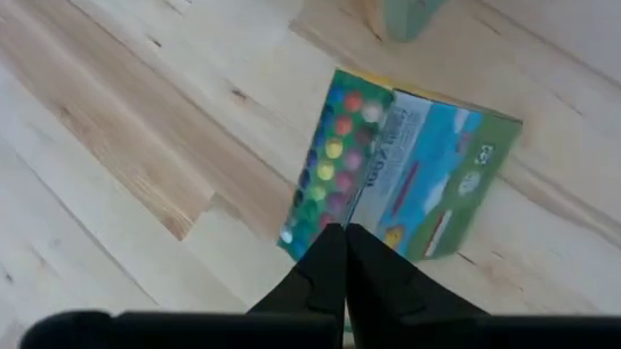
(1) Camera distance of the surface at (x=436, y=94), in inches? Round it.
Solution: Approx. 8 inches
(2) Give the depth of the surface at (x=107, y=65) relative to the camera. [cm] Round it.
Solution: Approx. 27 centimeters
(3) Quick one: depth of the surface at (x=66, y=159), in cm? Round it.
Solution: Approx. 28 centimeters
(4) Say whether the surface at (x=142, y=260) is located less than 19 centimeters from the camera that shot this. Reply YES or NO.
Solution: NO
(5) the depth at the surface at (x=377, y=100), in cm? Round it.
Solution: Approx. 11 centimeters
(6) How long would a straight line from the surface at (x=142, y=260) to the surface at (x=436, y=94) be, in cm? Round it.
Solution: Approx. 22 centimeters
